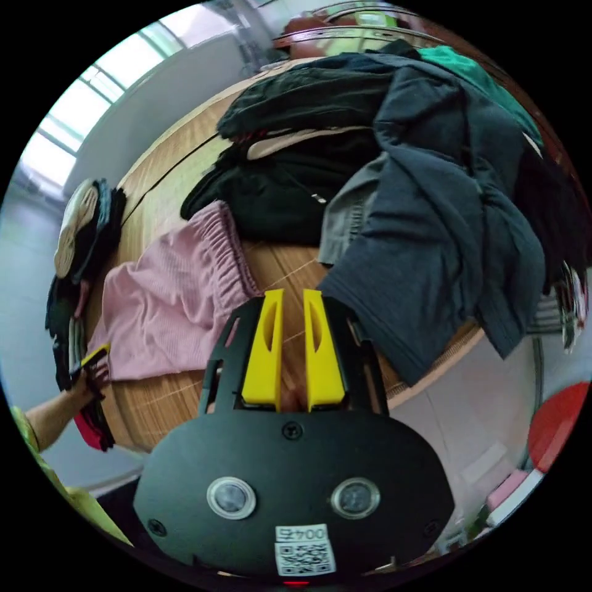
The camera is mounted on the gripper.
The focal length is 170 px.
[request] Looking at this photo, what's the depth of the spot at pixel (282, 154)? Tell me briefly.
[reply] About 10.3 inches from the camera.
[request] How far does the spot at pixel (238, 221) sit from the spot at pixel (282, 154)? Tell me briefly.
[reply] The distance is about 6.4 inches.
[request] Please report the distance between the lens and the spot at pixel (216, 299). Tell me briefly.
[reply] Roughly 8.9 inches from the viewpoint.
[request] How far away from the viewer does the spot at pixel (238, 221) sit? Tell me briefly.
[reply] I'd say 10.6 inches.
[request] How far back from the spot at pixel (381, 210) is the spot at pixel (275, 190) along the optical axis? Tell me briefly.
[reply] I'd say 2.8 inches.
